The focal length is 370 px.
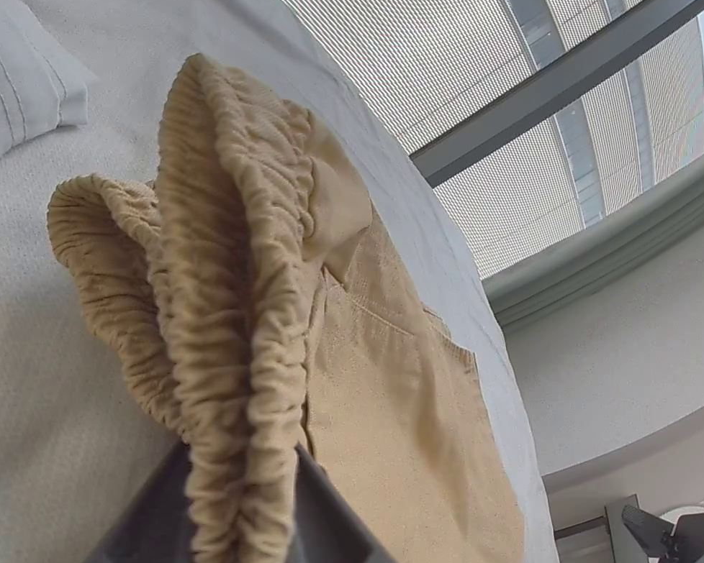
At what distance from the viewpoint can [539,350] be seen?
1.948 meters

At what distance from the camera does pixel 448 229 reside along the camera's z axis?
1150 millimetres

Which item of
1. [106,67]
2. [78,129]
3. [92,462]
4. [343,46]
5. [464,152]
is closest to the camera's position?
[92,462]

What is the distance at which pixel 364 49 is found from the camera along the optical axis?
1.095m

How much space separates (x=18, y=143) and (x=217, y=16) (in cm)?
31.0

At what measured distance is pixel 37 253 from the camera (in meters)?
0.084

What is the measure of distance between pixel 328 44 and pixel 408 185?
1.958 ft

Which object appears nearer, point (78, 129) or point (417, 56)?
point (78, 129)

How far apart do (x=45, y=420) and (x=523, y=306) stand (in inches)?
80.00

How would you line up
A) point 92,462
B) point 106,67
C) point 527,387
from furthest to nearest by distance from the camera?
1. point 527,387
2. point 106,67
3. point 92,462

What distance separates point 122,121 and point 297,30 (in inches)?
28.68

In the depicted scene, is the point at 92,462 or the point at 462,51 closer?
the point at 92,462

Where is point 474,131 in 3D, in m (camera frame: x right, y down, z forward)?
(0.481, -0.538, 1.362)

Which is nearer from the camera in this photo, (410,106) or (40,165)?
(40,165)

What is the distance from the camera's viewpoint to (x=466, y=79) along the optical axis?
125.6 centimetres

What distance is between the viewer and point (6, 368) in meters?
0.067

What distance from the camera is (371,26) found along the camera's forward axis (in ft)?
3.418

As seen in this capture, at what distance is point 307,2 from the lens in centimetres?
94.0

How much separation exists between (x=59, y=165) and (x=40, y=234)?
0.032 meters

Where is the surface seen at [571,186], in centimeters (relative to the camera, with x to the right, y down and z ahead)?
(101.6, -39.2, 163.3)

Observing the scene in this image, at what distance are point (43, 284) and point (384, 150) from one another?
0.789 metres

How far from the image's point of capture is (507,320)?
6.335ft

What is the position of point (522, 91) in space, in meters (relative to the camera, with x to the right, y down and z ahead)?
(0.670, -0.668, 1.295)
